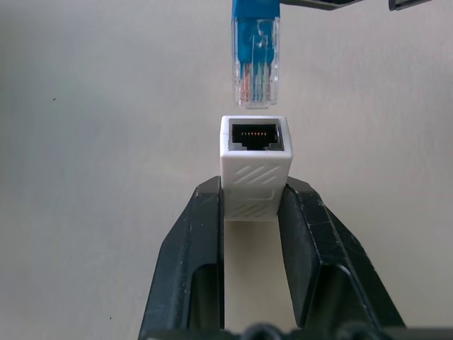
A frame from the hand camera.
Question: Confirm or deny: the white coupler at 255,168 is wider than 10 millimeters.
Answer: Yes

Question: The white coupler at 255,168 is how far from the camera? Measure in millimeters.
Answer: 83 millimeters

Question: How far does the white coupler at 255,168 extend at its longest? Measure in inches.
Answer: 1.4 inches

